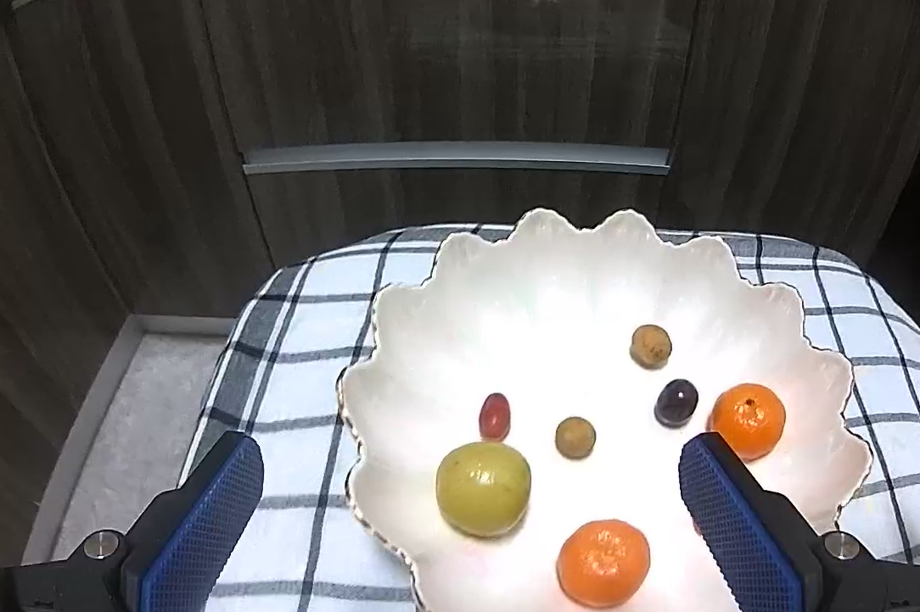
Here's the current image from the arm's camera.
<question>Where would you grab the dark grape @ 675,403, its right or left side, to pull it in toward the middle of the image?</question>
<answer>left</answer>
<question>If a robot asked for the item further left, in the camera's view, chose wrongly, which did it take, the green fruit @ 482,490 or the dark grape @ 675,403?</question>
<answer>the dark grape</answer>
